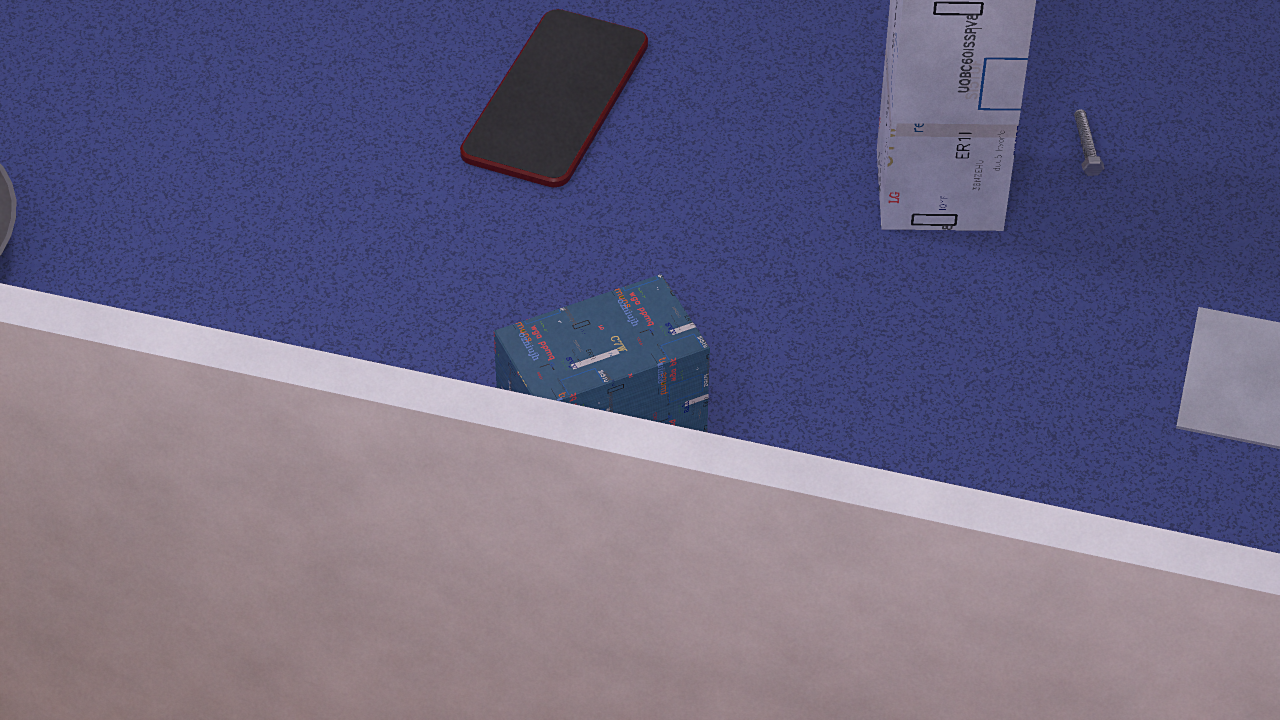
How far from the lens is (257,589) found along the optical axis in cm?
123.6

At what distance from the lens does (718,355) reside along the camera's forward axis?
5.499ft

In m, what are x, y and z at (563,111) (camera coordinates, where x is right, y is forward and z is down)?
(-0.050, 1.808, -0.162)

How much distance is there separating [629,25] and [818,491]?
84.3cm

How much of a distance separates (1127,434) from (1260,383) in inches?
3.61

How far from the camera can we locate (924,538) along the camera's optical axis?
1.084 m

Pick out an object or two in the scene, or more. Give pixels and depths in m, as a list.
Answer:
- phone (554, 98): 1.816 m

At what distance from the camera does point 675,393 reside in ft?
4.829

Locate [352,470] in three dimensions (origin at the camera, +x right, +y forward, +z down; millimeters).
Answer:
(-119, 1153, 46)

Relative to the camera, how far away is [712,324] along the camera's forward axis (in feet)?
5.555

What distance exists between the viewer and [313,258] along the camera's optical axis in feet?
5.675

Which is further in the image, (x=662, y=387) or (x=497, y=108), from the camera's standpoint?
(x=497, y=108)

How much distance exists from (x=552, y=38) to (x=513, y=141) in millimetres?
102

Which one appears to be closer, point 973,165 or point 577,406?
point 577,406

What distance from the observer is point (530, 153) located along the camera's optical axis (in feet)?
5.844

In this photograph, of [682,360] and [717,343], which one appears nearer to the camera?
[682,360]

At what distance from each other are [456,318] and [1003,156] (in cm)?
34.8

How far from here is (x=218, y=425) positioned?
1.155 m
